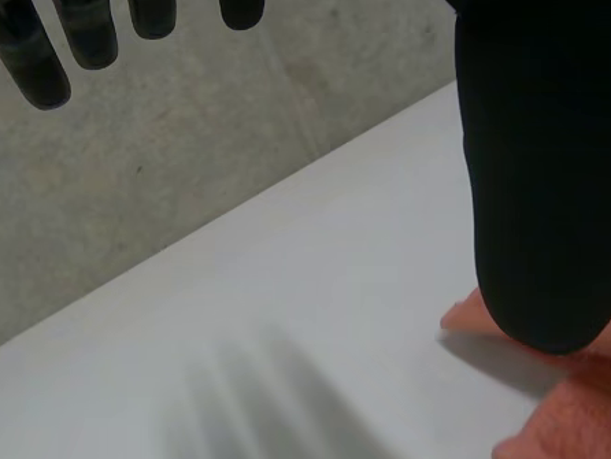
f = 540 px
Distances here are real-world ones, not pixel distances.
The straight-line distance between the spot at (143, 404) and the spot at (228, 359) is 2.7in.
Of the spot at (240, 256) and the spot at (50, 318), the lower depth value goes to the spot at (240, 256).
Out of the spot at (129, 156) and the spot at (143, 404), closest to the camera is the spot at (143, 404).
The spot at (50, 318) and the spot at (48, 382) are 6.8in apart.
